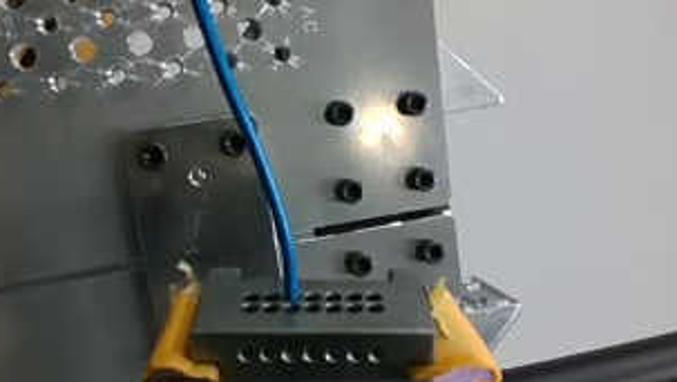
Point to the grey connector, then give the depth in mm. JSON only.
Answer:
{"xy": [313, 322], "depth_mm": 120}

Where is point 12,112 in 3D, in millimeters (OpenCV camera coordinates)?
(-114, -27, 232)

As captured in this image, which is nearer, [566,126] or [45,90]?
[45,90]

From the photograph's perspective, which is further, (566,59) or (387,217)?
(566,59)

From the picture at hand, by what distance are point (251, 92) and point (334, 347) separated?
0.151 m

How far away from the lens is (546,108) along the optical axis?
317 mm

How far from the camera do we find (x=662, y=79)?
0.332m

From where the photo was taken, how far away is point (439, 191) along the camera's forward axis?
0.901 feet

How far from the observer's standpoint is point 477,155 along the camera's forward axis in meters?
0.311

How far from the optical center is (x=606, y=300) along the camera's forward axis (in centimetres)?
34.3

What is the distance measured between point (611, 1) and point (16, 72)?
25.6 cm

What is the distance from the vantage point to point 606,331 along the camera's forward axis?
0.348 metres

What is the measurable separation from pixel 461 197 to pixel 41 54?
18.6cm

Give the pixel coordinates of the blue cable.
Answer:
(235,97)

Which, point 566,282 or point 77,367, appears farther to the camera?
point 566,282

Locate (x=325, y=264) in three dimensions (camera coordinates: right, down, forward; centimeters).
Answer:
(-0.5, 2.9, 26.6)

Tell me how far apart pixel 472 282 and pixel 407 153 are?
8.4cm

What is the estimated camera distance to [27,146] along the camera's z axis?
235mm

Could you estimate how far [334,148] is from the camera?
26.2 cm
